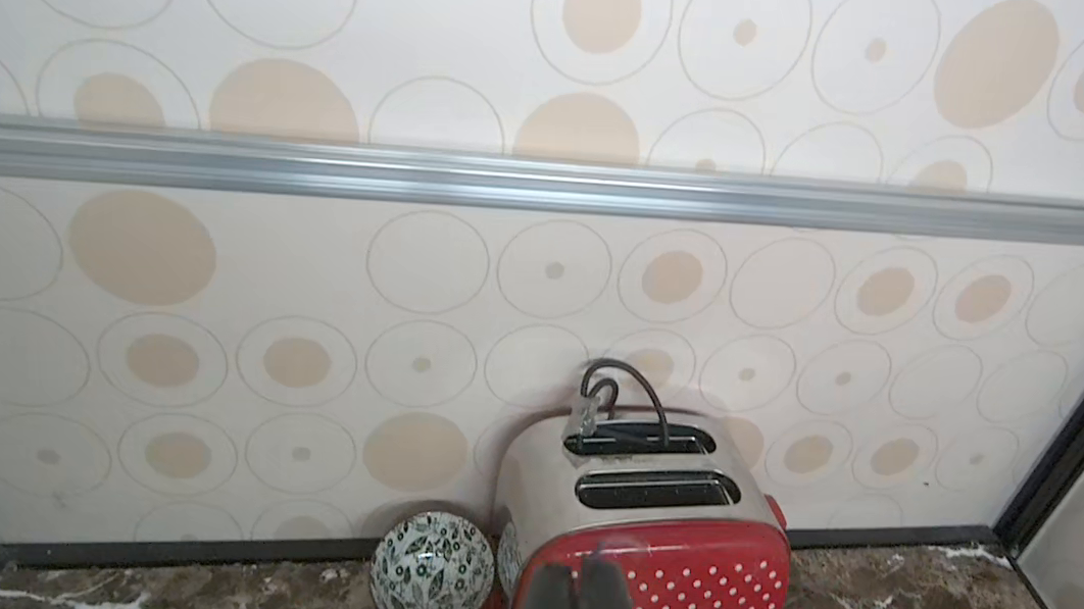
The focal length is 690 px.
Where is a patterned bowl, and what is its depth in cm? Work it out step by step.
Location: (434, 553)
Opposite edges: (371, 583), (491, 552)
Span in pixels = √((491 − 371)² + (583 − 552)²) = 124 px
Physical span ≈ 11.6 cm
Depth = focal length × physical span / span in pixels = 690 × 11.6 / 124 = 64.5 cm
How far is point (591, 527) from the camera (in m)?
0.559
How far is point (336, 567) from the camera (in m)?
0.694
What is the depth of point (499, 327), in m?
0.644
